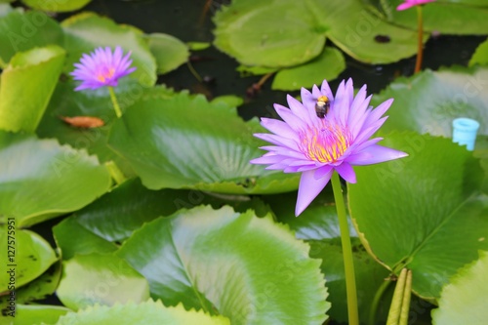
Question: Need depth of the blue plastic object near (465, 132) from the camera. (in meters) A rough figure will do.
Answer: 0.97 meters

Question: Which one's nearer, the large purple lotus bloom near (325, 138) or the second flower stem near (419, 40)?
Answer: The large purple lotus bloom

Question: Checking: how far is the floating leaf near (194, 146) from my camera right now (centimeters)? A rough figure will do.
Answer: 103 centimeters

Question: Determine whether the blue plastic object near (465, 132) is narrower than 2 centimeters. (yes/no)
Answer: No

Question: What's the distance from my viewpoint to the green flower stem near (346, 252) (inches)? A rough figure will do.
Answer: 29 inches

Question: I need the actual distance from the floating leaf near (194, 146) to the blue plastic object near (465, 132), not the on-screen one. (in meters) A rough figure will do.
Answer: 0.30 meters

